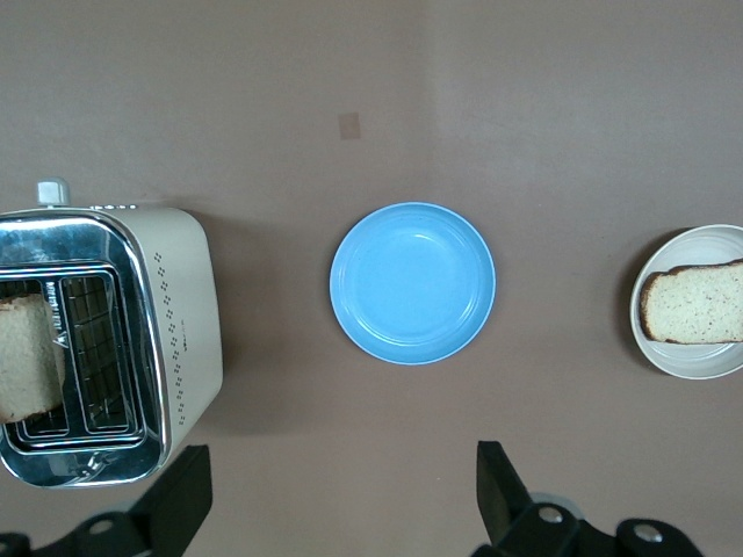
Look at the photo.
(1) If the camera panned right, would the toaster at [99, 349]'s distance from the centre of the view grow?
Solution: Yes.
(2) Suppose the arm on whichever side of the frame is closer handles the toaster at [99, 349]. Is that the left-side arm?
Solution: Yes.
